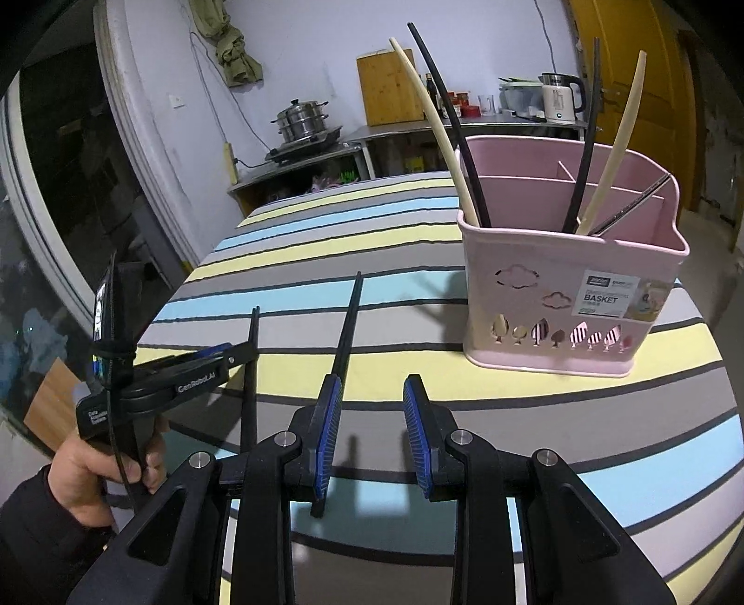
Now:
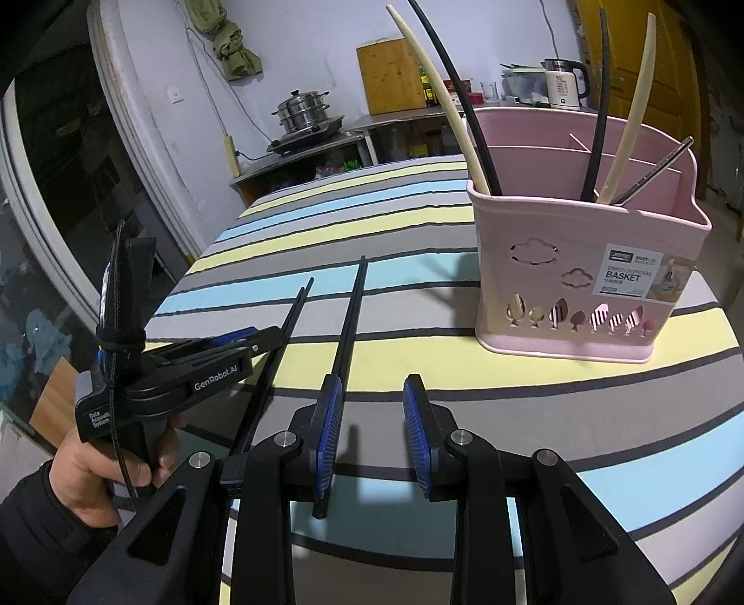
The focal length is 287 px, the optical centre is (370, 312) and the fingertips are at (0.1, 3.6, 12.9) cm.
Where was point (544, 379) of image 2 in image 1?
[526, 392]
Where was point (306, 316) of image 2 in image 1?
[303, 328]
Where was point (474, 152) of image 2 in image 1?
[464, 183]
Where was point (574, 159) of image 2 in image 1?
[559, 188]
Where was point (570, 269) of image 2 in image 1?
[551, 293]
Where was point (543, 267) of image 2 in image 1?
[525, 291]
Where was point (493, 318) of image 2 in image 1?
[479, 335]
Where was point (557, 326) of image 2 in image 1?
[539, 343]
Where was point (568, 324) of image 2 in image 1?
[549, 341]
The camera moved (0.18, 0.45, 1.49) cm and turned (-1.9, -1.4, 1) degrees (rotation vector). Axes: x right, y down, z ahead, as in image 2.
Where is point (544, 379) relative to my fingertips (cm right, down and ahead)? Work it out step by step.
Same point in image 1: (526, 392)
Lens distortion: too large to triangulate
Depth by eye: about 15.2 cm
Right of the camera: about 10.9 cm
Down from the camera: about 4.2 cm
From the fingertips = (right, down, depth) - fingertips = (10.9, 4.2, 15.2) - (0.1, 3.6, 12.9) = (10.8, 0.6, 2.3) cm
Would the fingertips close on that exact spot? no
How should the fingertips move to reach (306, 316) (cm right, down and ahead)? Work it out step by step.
Same point in image 1: (303, 328)
Lens distortion: small
Without the rotation = (303, 328) rotated by (1.9, 1.4, -1) degrees = (311, 320)
Disparity in x = 311 - 306 = 5 px, too small to triangulate
Depth by eye: about 26.1 cm
Right of the camera: about -6.0 cm
Down from the camera: about 0.4 cm
From the fingertips = (right, down, depth) - fingertips = (-6.0, 0.4, 26.1) - (0.1, 3.6, 12.9) = (-6.1, -3.2, 13.2) cm
Would the fingertips close on that exact spot? no
